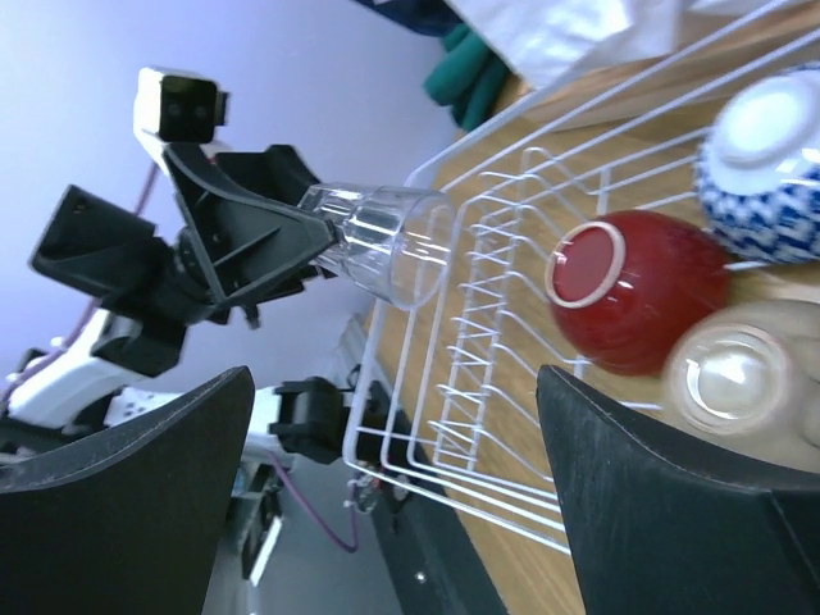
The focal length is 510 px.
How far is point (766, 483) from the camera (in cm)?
6.0
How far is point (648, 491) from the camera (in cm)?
7.7
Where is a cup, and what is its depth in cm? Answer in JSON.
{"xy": [633, 276], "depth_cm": 29.6}
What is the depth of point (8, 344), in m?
0.732
